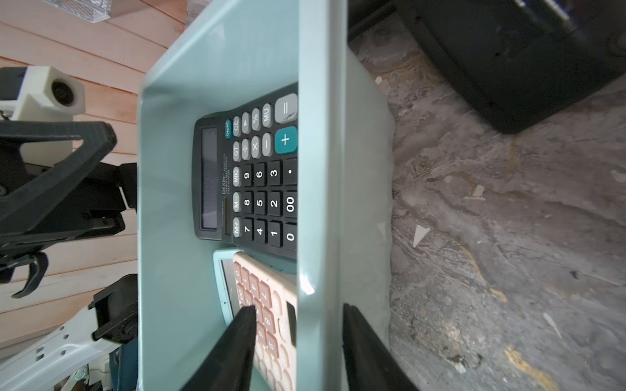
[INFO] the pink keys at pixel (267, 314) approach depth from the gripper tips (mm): 47
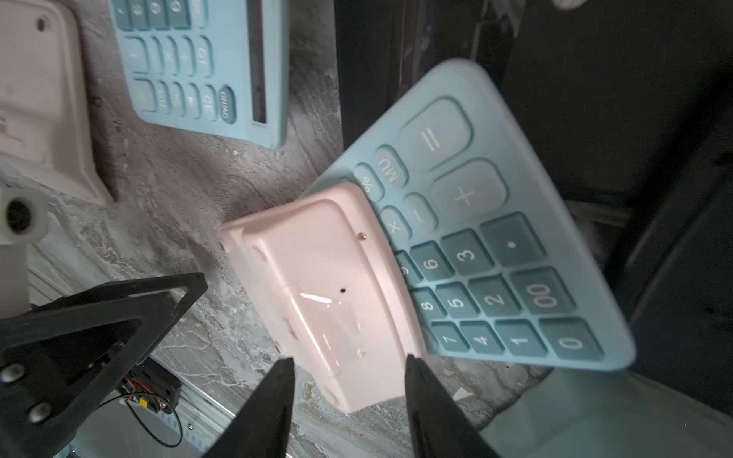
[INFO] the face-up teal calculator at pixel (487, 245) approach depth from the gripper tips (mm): 20
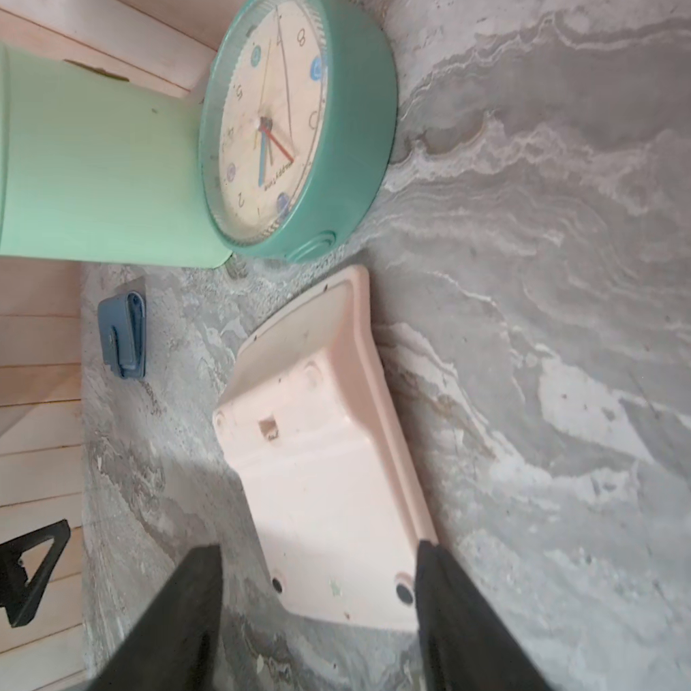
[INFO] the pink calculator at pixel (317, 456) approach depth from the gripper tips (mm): 93
